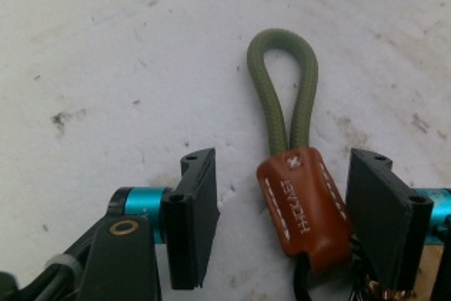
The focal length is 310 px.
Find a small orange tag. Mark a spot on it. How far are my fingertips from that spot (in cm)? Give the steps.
Where the fingertips would meet: pixel (282, 191), depth ≈ 11.4 cm
Small orange tag: pixel (307, 207), depth ≈ 10.3 cm
Ahead = object depth - fingertip depth = 10.3 - 11.4 = -1.1 cm
Right of the fingertips ≈ 0.8 cm
Down from the fingertips ≈ 0.5 cm
Straight-line distance = √(ahead² + right² + down²) = √((-1.1)² + 0.8² + 0.5²) = 1.4 cm
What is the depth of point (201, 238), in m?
0.079
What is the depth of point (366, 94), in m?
0.139
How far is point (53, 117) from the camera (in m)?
0.127
